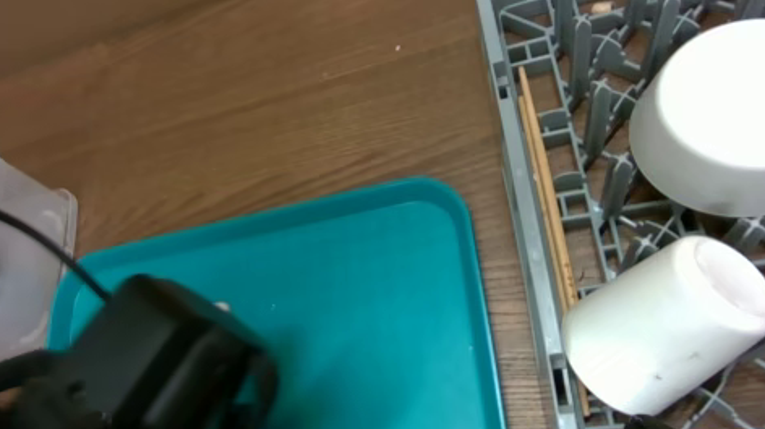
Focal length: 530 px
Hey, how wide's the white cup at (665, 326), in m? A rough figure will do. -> Close to 0.06 m.
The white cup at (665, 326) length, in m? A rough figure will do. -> It's about 0.10 m long.
